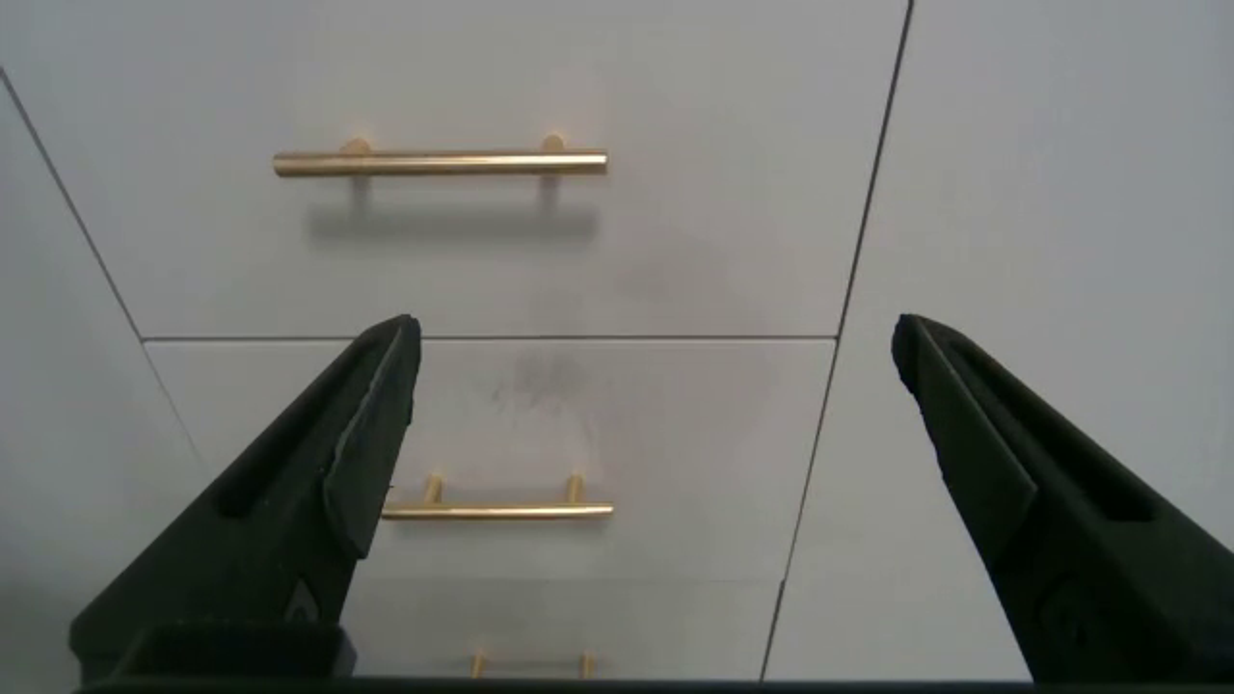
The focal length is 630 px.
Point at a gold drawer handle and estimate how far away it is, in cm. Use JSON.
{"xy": [550, 160], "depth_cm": 28.8}
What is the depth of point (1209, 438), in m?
0.431
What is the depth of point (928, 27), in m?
0.272
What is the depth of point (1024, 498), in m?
0.083
